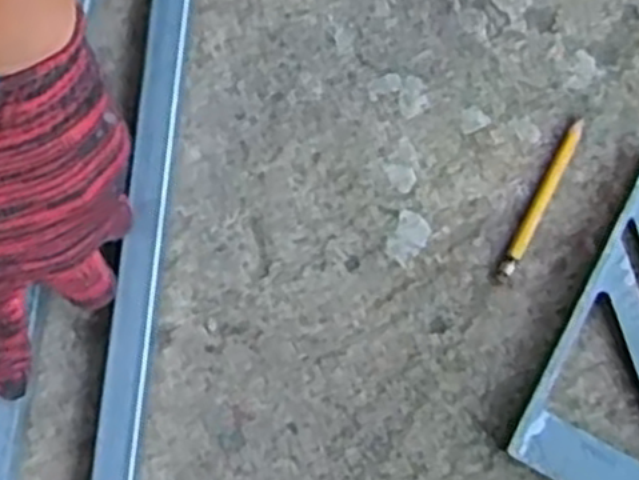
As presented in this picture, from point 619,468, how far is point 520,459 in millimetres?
48

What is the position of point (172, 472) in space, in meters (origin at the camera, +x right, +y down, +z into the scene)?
(-0.073, 0.116, 0.487)

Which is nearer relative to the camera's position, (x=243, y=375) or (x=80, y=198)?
(x=80, y=198)

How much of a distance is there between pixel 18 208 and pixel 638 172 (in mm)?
311

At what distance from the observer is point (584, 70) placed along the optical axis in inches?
20.24

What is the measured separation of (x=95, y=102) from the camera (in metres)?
0.417

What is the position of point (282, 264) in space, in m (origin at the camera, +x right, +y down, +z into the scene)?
(-0.020, 0.013, 0.503)

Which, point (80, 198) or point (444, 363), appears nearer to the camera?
point (80, 198)

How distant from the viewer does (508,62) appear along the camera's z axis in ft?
1.693

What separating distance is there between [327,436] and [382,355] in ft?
0.162

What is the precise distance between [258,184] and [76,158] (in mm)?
117

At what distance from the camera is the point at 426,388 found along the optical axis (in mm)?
489

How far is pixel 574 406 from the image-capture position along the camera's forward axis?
0.487m

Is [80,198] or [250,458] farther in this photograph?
[250,458]

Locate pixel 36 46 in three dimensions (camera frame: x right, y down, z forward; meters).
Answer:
(-0.111, -0.076, 0.372)

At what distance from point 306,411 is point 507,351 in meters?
0.107

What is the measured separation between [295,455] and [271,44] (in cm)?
22.0

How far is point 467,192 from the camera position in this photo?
1.661 ft

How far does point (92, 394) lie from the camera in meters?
0.495

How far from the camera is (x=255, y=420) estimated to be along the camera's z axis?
1.606 feet

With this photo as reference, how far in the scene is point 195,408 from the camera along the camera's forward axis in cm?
49.1
